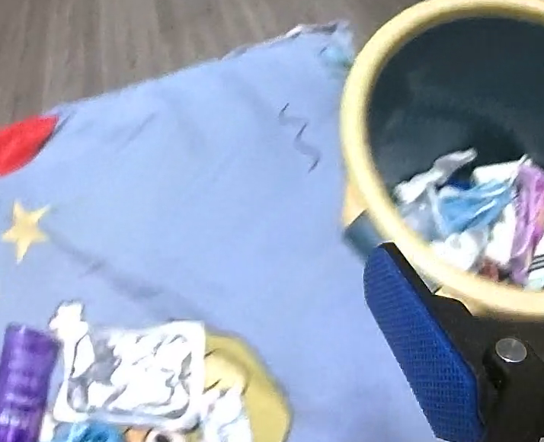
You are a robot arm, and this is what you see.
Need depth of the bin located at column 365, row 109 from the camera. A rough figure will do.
Looks like 12 inches.

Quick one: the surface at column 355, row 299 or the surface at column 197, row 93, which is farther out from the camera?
The more distant is the surface at column 197, row 93.

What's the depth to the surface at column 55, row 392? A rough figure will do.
Depth: 11 inches.

